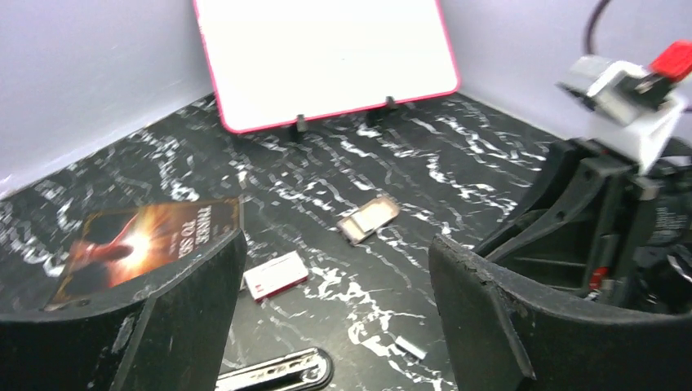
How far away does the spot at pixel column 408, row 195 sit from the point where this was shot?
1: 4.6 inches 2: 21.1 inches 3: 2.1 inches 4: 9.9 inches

2

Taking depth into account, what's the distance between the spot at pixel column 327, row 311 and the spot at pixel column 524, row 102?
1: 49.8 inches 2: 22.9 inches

2

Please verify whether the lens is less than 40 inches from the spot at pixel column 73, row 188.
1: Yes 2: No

1

